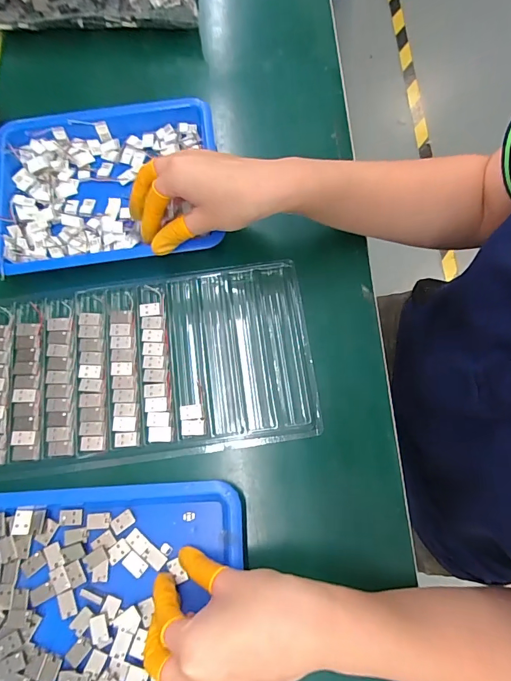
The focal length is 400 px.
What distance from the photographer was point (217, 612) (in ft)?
0.749

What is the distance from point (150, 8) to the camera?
0.450m

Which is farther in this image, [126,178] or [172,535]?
[126,178]

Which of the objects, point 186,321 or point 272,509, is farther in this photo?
point 186,321

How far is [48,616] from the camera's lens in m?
0.286

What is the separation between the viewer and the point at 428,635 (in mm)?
231

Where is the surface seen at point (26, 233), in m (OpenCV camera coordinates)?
(-0.220, -0.102, 0.393)

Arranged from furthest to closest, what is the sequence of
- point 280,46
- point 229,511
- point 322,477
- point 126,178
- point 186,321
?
point 280,46
point 126,178
point 186,321
point 322,477
point 229,511

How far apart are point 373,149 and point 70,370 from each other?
1.398 metres

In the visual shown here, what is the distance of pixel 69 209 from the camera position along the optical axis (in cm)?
40.0

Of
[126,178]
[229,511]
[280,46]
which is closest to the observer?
[229,511]

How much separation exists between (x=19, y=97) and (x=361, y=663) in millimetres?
674

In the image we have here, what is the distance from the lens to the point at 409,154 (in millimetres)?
1462

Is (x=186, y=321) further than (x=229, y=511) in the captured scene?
Yes

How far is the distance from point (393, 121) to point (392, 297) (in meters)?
1.149

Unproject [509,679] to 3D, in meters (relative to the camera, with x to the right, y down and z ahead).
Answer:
(0.160, 0.214, 0.232)

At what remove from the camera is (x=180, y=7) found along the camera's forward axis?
449 millimetres

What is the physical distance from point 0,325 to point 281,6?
48.3 centimetres

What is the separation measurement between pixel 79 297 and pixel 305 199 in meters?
0.221

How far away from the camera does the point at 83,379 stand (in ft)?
1.131

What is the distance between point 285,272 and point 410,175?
132 millimetres

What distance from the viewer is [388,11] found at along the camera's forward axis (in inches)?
61.92

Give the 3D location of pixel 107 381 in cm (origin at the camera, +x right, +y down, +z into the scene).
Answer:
(-12.9, 3.7, 34.5)
